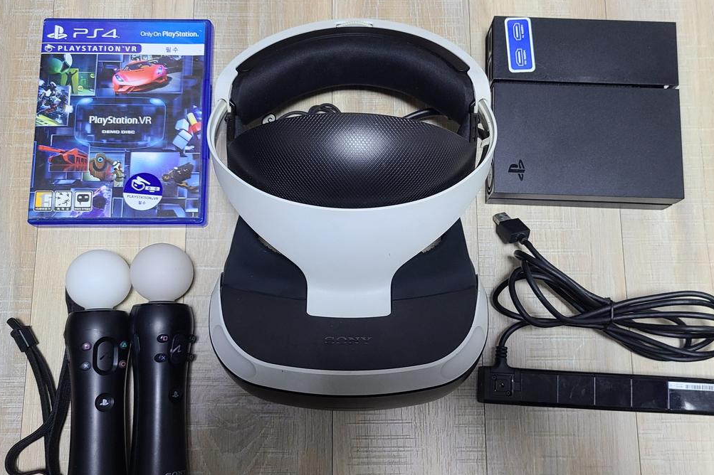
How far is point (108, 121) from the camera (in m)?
0.536
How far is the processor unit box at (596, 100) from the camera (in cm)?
53.7
